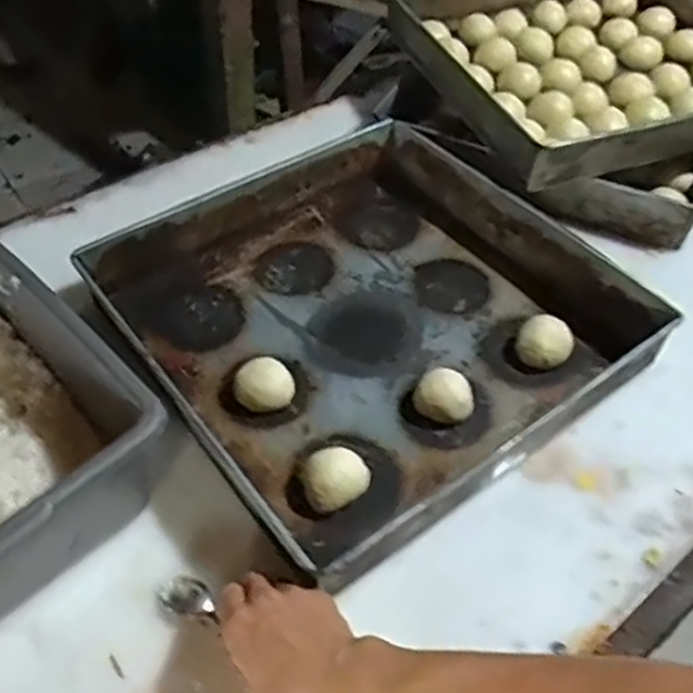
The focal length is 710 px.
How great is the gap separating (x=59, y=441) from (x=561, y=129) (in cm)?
61.9

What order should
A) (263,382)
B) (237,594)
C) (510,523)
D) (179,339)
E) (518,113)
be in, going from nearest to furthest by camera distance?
1. (237,594)
2. (510,523)
3. (263,382)
4. (179,339)
5. (518,113)

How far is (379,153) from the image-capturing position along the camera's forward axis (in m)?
0.833

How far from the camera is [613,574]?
54.6 cm

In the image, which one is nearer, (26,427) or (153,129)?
(26,427)

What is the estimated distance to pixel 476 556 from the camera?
54.3 centimetres

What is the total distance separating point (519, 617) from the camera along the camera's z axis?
522 millimetres

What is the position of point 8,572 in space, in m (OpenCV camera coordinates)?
(-0.246, 0.164, 0.516)

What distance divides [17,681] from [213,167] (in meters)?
0.590

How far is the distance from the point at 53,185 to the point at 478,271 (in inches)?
71.74

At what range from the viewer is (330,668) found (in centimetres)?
42.5

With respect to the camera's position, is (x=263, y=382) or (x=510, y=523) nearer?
(x=510, y=523)

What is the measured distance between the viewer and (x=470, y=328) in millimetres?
714

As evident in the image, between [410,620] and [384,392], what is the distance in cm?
21.1

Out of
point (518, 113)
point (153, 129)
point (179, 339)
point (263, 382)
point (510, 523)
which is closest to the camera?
point (510, 523)

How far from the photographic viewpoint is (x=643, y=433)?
0.624 meters

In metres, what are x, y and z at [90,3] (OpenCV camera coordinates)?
(-0.750, -1.006, 2.094)

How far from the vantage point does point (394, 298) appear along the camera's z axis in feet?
2.435

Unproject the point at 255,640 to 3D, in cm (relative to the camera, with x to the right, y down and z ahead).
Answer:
(-5.6, 18.0, 43.3)

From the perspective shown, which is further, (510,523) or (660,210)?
(660,210)

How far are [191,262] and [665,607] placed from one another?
536 mm

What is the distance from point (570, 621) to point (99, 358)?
398mm

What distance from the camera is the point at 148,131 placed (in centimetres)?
230.4
